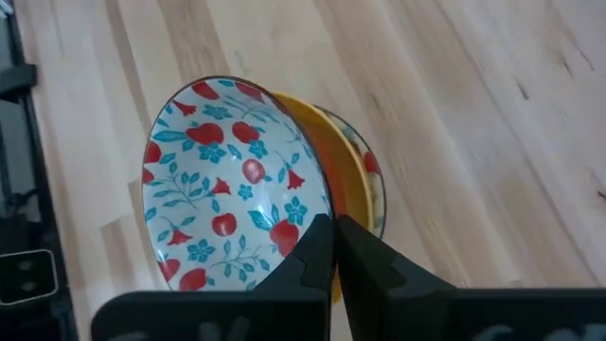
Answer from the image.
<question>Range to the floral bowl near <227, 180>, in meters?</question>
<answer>0.174 meters.</answer>
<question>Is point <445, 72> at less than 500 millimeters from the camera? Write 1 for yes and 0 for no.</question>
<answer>1</answer>
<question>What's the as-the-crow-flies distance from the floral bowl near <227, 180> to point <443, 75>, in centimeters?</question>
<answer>15.8 centimeters.</answer>
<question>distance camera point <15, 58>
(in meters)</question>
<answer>0.353 meters.</answer>
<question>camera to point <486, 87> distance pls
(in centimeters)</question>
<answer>19.8 centimeters.</answer>
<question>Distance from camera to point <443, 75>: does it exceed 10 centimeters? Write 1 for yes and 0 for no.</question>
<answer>1</answer>
